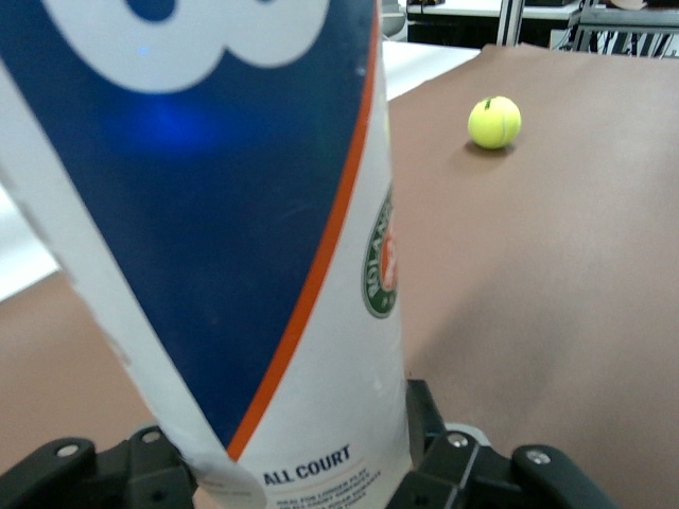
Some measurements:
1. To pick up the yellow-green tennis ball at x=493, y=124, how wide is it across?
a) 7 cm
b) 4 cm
a) 7 cm
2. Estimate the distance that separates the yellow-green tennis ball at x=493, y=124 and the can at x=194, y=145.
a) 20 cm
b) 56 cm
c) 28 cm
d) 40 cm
b) 56 cm
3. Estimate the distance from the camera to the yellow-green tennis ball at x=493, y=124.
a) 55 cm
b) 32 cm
a) 55 cm
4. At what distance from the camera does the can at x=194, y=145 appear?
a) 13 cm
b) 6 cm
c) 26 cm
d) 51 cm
b) 6 cm
